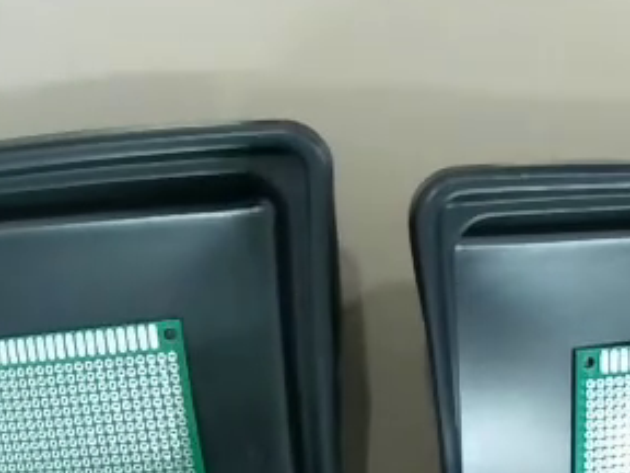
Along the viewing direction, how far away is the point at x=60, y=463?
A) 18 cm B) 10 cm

A

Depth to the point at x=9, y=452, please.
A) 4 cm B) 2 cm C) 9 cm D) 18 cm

D

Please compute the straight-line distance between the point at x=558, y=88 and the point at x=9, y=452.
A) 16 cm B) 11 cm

A

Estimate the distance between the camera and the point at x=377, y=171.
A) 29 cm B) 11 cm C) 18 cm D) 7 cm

C

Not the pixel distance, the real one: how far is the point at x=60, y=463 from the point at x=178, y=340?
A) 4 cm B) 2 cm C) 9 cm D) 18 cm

A

